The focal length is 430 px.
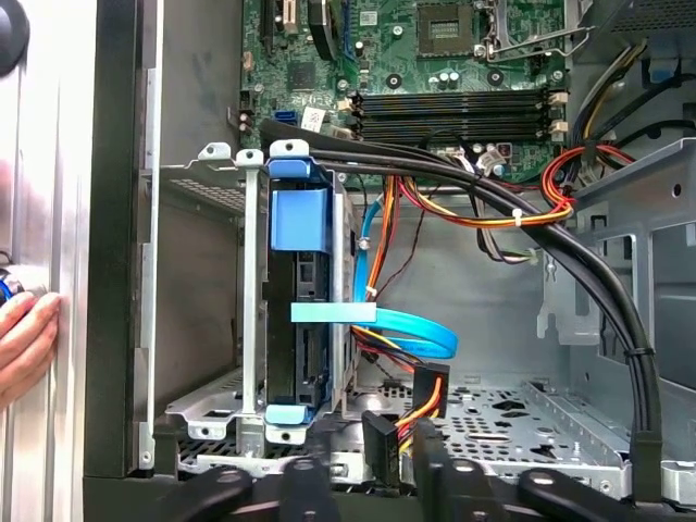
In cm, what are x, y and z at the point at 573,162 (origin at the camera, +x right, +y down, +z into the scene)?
(15.5, -7.1, 29.3)

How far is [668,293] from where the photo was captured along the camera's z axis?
0.800 feet

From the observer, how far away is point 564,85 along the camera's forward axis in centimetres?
31.0

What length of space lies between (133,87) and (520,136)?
0.250 m

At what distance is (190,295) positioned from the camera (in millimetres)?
261

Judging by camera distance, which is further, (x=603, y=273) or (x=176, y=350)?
(x=176, y=350)

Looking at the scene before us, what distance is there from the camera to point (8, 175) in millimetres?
378

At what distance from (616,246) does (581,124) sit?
0.101 m

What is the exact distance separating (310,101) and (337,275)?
192 millimetres

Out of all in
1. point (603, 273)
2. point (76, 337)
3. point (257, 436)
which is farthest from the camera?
point (76, 337)

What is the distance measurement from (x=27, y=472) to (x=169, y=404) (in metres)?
0.251

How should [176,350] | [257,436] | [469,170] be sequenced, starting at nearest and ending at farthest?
[257,436] < [176,350] < [469,170]

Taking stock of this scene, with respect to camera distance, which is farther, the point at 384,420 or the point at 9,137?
the point at 9,137

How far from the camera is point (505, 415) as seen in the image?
0.254 m

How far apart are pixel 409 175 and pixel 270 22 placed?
18.3 centimetres

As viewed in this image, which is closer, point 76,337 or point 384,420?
point 384,420

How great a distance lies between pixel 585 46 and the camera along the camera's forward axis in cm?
29.7

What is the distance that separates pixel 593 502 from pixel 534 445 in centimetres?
11.9

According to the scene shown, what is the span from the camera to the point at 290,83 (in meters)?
0.333

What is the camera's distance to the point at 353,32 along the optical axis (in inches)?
13.00

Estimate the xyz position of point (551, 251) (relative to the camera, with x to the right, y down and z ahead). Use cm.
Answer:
(11.0, -0.8, 23.0)

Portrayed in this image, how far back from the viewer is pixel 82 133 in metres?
0.374

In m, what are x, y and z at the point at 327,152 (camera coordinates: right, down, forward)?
(-0.012, -0.067, 0.254)
